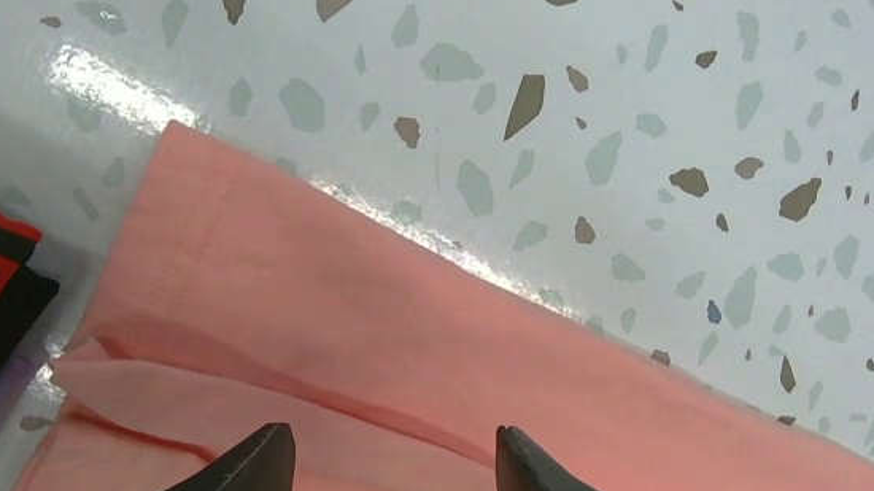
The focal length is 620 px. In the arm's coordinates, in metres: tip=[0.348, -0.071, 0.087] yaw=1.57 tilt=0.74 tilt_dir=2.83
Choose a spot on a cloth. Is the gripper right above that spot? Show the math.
Cloth: pixel (251, 305)
Where the gripper would land: (343, 374)
Offset right in the picture ≈ -0.031 m
Offset up in the picture ≈ 0.025 m
Picture right, in the arm's axes = (cos(yaw), sin(yaw)) = (cos(1.57), sin(1.57)) = (0.001, 1.000)
Picture up, in the arm's axes = (-sin(yaw), cos(yaw)) = (-1.000, 0.001)
Move = offset right × picture right + offset up × picture up = -0.031 × (0.001, 1.000) + 0.025 × (-1.000, 0.001) = (-0.025, -0.031) m
New position = tip + move = (0.348, -0.071) + (-0.025, -0.031) = (0.323, -0.102) m
Distance to move = √((-0.025)² + (-0.031)²) = 0.040 m
Lined up (within 0.02 m)? 0.040 ≥ 0.02, so no
